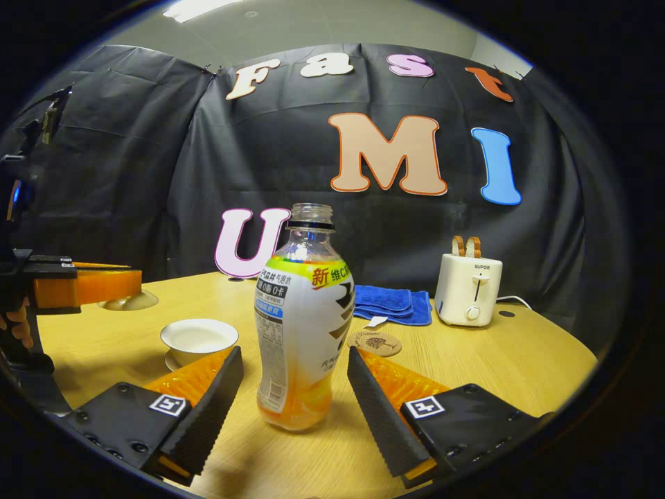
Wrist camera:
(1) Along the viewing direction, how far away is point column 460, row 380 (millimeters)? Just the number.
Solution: 212
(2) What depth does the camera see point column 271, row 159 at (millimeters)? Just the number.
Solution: 754
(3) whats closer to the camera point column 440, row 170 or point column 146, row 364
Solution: point column 146, row 364
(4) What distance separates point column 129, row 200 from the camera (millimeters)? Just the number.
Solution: 617
